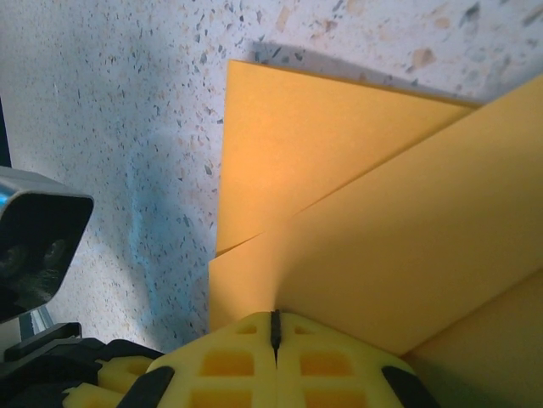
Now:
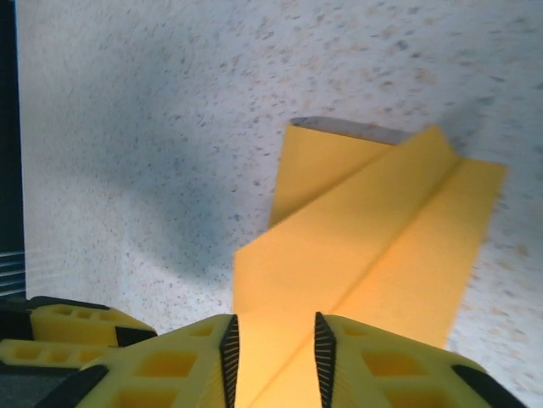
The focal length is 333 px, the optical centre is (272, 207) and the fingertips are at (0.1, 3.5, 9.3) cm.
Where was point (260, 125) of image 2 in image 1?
[208, 67]
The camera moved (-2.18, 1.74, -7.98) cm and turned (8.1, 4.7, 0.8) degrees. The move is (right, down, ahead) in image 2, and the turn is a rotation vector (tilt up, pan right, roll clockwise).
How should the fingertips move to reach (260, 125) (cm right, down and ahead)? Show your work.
Match in image 1: (208, 67)
Lens distortion: small
With the camera's turn undone = (208, 67) rotated by (-8.1, -4.7, -0.8) degrees = (181, 119)
Shift in x = 181 - 260 = -79 px
Pixels from centre = 181 - 272 = -91 px
Depth = (focal length * move right - pixels from centre * move ahead) / shift = (333 * (-2.18) - (-91) * (-7.98)) / (-79) = (-725.94 - 726.18) / (-79) = -1452.12 / (-79) = 18.4 cm
Right of the camera = (x - centre x) * depth / focal length = (260 - 272) * 18.4 / 333 = -0.7 cm
Down from the camera = (y - centre y) * depth / focal length = (125 - 207) * 18.4 / 333 = -4.5 cm
From the fingertips = (right, down, depth) - fingertips = (-0.7, -4.5, 18.4) - (0.1, 3.5, 9.3) = (-0.8, -8.0, 9.1) cm
Is that point where the fingertips would close? no
